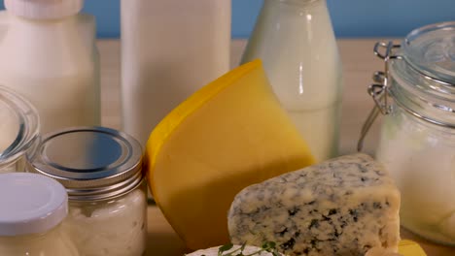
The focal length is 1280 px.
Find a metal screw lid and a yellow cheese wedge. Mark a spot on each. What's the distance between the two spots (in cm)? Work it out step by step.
Metal screw lid: pixel (89, 162), depth ≈ 80.0 cm
Yellow cheese wedge: pixel (219, 153), depth ≈ 83.3 cm
Gap across the image ≈ 8.1 cm
Depth gap = 83.3 - 80.0 = 3.3 cm
Total distance = √(gap across the image² + depth gap²) = √(8.1² + 3.3²) = 8.7 cm
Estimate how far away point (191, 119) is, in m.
0.818
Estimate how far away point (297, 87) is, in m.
0.887
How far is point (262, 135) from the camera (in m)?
0.842
